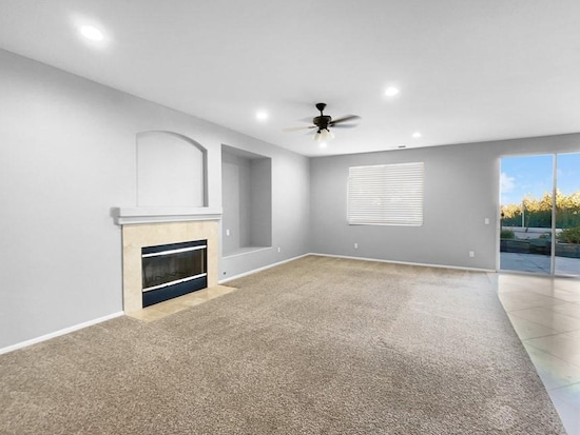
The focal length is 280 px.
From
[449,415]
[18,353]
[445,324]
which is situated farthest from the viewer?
[445,324]

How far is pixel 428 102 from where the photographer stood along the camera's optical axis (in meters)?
3.84

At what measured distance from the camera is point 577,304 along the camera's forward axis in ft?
12.6

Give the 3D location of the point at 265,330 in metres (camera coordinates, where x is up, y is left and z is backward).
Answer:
(-1.26, 0.27, -3.14)

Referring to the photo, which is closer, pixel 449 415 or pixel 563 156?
pixel 449 415

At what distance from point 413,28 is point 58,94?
11.6 feet

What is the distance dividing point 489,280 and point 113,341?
601 centimetres

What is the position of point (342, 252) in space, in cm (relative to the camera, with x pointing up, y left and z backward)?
(-97, -145, -773)

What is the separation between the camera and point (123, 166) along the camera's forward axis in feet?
12.2

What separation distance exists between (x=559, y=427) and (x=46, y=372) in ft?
12.2

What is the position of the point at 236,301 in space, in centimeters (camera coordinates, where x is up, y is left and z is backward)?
(-124, 76, -414)

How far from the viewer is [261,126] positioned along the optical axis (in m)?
5.14

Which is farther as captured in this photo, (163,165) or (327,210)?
(327,210)

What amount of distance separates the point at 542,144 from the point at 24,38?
7806 millimetres

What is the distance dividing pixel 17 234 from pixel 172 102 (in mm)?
2363

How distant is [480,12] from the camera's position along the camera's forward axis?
2081 millimetres

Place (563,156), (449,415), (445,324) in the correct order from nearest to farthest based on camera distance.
1. (449,415)
2. (445,324)
3. (563,156)

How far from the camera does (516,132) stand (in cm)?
517

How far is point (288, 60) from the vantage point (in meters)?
2.85

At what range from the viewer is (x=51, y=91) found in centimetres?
309

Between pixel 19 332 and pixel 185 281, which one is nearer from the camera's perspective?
pixel 19 332

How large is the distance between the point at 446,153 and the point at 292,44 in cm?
516

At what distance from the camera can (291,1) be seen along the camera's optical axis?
206 centimetres
